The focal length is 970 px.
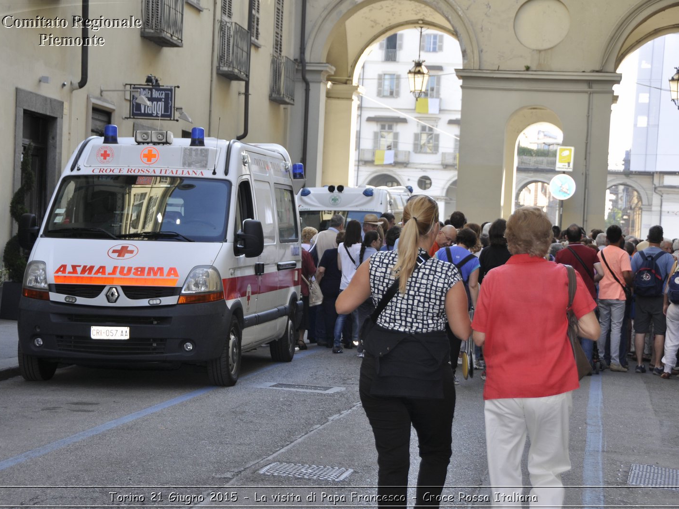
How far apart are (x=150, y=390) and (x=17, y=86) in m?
6.48

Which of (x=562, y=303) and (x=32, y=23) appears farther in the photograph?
(x=32, y=23)

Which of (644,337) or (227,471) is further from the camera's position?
(644,337)

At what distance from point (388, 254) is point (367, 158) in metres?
73.7

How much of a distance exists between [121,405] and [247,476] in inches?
108

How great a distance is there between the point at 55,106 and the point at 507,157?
17096mm

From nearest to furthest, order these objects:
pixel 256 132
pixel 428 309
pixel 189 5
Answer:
pixel 428 309
pixel 189 5
pixel 256 132

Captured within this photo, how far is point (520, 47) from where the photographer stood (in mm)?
24765

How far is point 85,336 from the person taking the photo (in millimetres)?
8831

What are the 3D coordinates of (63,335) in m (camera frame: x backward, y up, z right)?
(-8.87, -0.75, -2.54)

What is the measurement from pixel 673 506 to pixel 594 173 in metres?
19.5

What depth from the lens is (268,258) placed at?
10879 millimetres

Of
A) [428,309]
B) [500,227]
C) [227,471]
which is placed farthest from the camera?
[500,227]

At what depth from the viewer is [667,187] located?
62.0m

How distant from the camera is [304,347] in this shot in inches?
544

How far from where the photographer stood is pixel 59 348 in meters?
8.90

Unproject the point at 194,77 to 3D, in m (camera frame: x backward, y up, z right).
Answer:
(-20.30, 3.72, -3.05)

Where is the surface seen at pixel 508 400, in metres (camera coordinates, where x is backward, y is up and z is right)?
(-4.46, -0.67, 0.78)

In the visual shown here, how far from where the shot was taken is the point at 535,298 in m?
4.51

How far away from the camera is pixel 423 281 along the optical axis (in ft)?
14.7

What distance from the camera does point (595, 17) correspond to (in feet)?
80.2

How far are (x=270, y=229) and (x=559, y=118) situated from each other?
49.6 ft

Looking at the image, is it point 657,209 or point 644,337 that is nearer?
point 644,337
